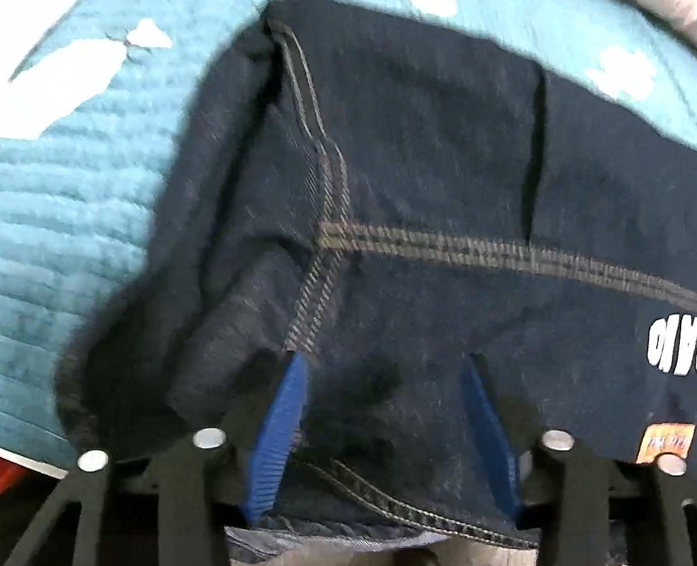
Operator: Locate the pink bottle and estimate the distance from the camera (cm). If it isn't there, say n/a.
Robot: n/a
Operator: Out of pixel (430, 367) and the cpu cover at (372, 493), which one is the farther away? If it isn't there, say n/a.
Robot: n/a
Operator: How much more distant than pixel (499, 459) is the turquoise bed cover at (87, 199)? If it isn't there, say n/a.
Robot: 9.5 centimeters
